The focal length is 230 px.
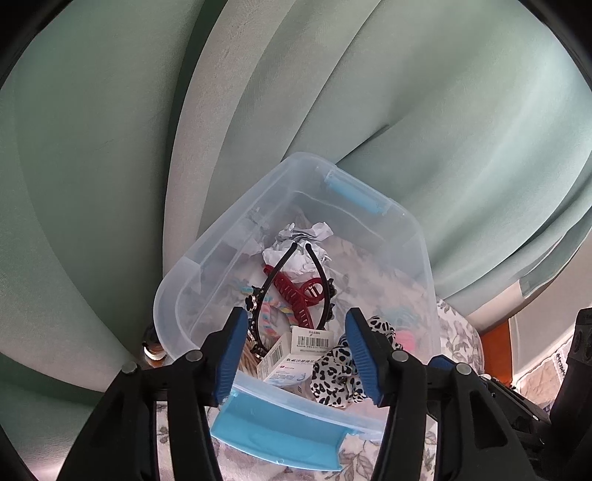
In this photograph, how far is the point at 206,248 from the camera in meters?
0.137

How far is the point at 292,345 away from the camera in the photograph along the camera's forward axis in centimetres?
17.3

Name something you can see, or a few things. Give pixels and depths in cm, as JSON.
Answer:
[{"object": "box", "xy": [285, 365], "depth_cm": 17.6}]

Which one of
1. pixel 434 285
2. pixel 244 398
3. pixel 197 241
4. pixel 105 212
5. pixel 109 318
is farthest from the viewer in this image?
pixel 434 285

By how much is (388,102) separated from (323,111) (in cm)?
9.7

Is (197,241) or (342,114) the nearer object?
(197,241)

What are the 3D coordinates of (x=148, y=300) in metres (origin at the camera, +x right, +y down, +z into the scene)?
(-0.242, 0.079, 0.312)

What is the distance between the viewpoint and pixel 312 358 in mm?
174

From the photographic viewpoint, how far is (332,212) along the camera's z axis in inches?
13.48

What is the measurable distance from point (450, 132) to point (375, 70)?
0.434ft

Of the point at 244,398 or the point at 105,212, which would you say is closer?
the point at 244,398

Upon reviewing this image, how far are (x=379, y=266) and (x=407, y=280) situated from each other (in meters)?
0.222

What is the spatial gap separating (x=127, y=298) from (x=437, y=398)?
1.160ft

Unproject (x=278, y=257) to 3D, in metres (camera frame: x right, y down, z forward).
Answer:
(-0.023, 0.005, 0.322)

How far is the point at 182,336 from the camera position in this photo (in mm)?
96

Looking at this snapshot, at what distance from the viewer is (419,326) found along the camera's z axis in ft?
0.609

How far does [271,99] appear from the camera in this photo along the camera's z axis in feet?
0.620

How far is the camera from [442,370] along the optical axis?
63 millimetres
